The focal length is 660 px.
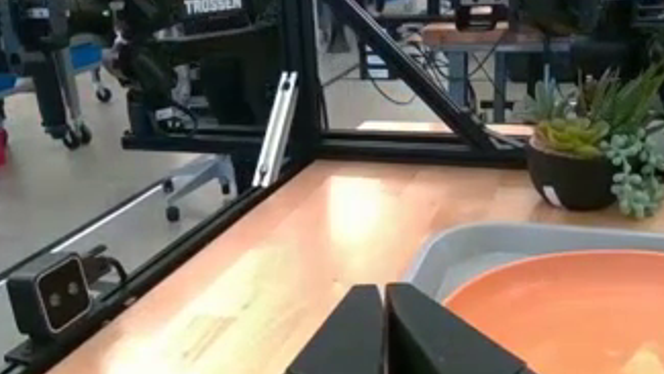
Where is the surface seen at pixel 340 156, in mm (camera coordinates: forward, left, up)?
(839, -10, 38)

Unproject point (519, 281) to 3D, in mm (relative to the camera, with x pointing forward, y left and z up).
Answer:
(441, -125, -63)

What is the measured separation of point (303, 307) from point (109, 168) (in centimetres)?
353.7

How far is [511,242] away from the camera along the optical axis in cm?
54.3

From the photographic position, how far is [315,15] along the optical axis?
2.681 feet

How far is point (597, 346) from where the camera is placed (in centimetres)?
39.2

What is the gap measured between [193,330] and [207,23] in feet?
1.99

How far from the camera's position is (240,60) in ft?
3.25

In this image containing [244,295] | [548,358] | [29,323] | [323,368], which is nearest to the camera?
[323,368]

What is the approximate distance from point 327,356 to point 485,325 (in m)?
0.35

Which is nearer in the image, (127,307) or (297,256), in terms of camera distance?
(127,307)

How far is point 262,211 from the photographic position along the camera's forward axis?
2.237ft

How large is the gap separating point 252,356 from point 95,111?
4326mm

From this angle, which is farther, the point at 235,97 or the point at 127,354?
the point at 235,97

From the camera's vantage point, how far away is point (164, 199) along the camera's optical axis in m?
3.26

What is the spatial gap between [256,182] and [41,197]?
9.853 ft

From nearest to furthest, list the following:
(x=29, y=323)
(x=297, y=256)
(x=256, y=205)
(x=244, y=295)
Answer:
1. (x=29, y=323)
2. (x=244, y=295)
3. (x=297, y=256)
4. (x=256, y=205)

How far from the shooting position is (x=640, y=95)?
1.988 ft

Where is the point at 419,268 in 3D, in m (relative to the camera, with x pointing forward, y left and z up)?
(0.488, -0.064, -0.060)

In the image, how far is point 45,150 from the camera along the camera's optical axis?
427.4cm

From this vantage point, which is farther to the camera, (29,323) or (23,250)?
(23,250)

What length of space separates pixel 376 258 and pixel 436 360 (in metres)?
0.48

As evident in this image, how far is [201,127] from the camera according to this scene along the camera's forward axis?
3.152 feet
